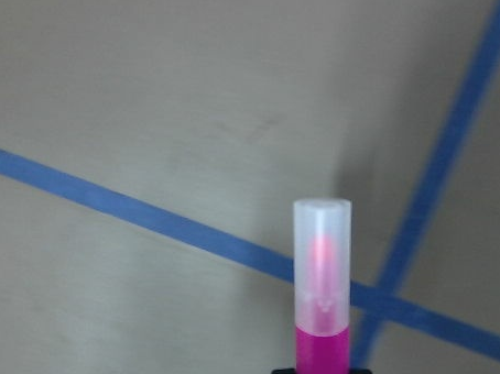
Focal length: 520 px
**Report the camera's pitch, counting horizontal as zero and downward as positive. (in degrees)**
79°

